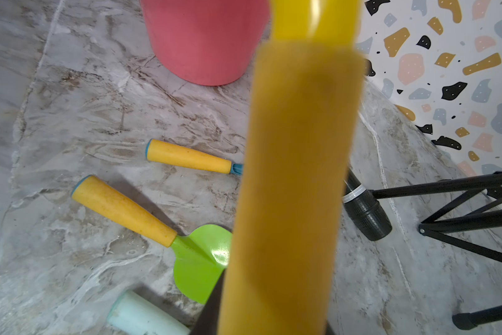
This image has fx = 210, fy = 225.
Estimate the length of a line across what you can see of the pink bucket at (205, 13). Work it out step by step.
True size ≈ 15.1 cm
Edge pixels: (147, 29), (263, 29)
Apparent size = 263 - 147 = 116 px
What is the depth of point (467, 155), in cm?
47.3
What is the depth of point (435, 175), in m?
0.431
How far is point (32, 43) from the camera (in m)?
0.269
